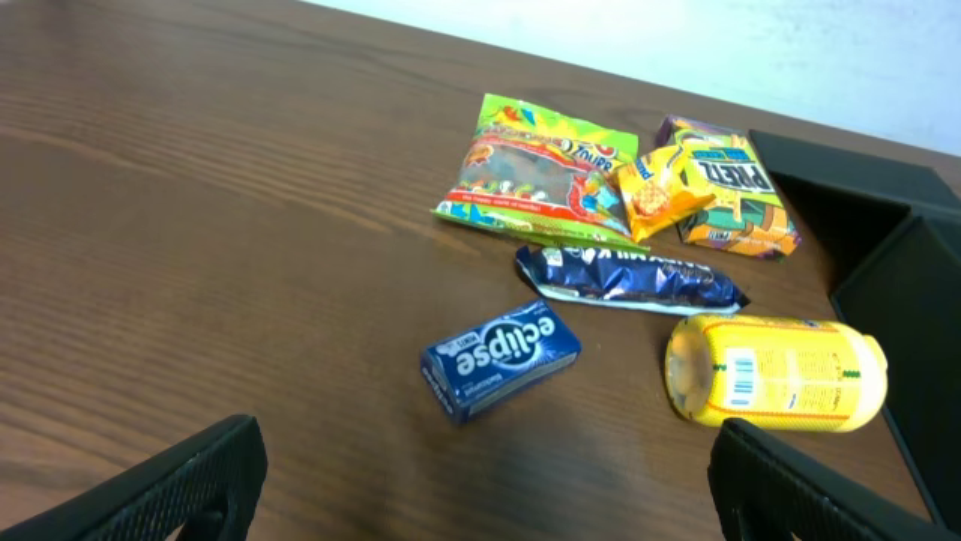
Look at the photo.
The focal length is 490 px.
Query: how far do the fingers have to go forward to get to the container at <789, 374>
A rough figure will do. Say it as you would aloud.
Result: eleven centimetres
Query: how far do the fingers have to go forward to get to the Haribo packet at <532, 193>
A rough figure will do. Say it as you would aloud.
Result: twenty-six centimetres
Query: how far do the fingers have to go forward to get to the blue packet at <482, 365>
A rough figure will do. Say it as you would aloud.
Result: thirteen centimetres
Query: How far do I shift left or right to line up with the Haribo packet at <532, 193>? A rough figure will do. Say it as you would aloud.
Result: three centimetres to the right
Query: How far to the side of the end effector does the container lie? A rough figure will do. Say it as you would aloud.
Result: fourteen centimetres to the right
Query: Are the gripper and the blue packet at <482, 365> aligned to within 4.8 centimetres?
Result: no
